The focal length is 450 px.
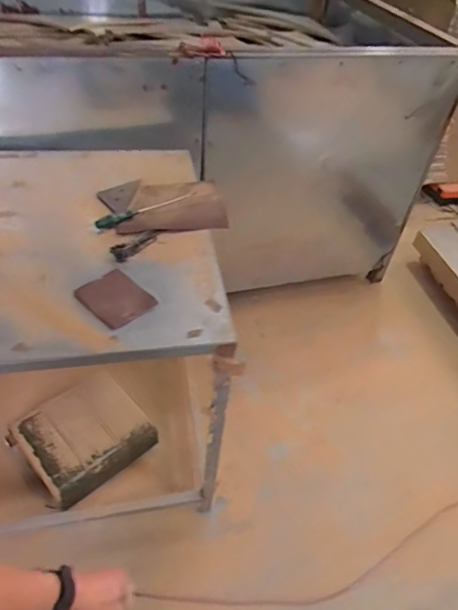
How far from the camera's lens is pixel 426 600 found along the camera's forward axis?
141.6 cm

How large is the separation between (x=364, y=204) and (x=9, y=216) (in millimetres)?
1395

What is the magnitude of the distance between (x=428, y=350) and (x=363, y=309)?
35.0 cm

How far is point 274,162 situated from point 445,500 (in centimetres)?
139.2

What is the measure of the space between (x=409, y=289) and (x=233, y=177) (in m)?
1.209

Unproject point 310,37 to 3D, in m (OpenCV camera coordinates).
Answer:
(0.400, -1.323, 2.232)

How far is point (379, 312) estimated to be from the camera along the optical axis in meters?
2.237

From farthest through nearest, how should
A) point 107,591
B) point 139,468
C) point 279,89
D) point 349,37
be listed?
point 349,37 → point 139,468 → point 279,89 → point 107,591

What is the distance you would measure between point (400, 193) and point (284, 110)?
0.689 m

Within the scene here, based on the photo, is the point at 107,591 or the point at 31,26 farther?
the point at 31,26

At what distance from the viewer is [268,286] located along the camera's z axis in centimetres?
214.8

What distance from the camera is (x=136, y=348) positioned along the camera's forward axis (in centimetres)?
83.8

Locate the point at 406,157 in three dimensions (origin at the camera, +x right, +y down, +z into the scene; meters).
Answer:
(0.705, -0.586, 1.801)

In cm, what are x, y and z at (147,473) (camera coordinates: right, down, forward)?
(-29.6, 60.8, 163.4)

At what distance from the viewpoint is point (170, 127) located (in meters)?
1.492

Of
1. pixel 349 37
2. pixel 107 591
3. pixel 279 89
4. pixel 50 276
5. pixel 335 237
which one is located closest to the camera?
pixel 107 591

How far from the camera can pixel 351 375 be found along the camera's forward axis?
79.32 inches

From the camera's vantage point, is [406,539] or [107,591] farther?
[406,539]

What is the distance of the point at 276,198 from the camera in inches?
72.96

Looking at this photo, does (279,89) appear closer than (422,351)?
Yes

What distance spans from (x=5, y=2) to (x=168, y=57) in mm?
946

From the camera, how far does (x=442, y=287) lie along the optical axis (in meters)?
2.355

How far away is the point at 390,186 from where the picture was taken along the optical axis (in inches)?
74.53
